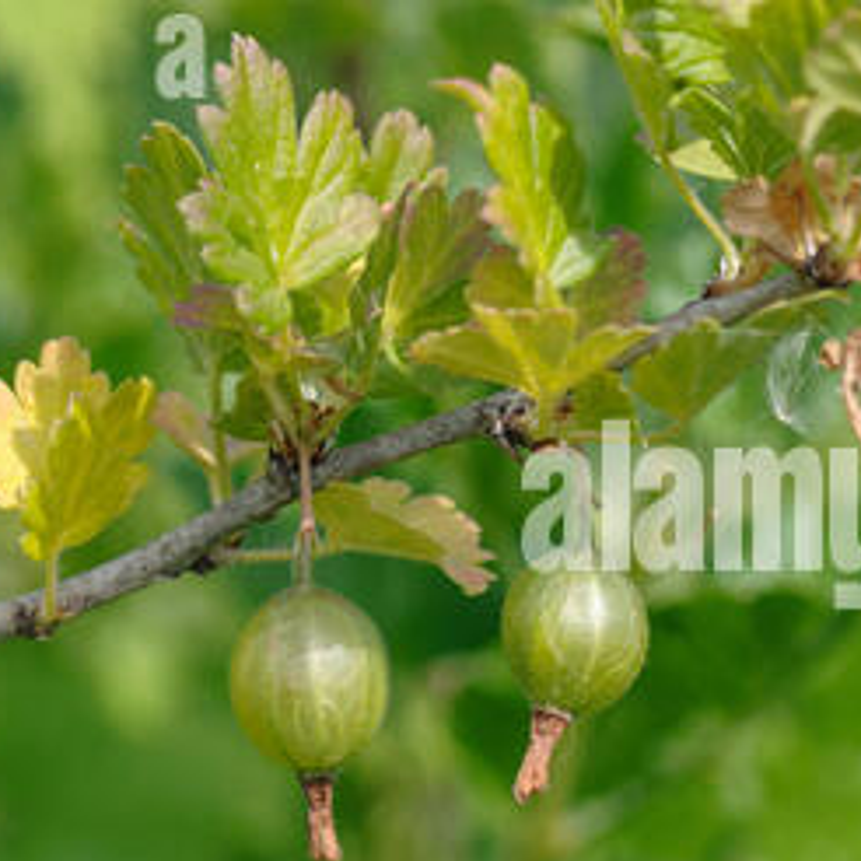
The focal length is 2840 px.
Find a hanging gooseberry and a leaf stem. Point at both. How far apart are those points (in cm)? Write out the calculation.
Hanging gooseberry: pixel (309, 694), depth ≈ 23.2 cm
Leaf stem: pixel (218, 439), depth ≈ 24.3 cm
Gap in the image plane ≈ 2.3 cm
Depth gap = 24.3 - 23.2 = 1.1 cm
Distance = sqrt(gap in the image plane^2 + depth gap^2) = sqrt(2.3^2 + 1.1^2) = 2.5 cm
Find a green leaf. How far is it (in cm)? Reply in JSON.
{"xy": [278, 190], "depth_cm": 23.0}
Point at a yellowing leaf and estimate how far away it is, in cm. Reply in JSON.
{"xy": [57, 446], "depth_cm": 23.7}
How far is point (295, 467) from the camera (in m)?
0.237
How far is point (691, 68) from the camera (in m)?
0.236
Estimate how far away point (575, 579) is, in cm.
23.6
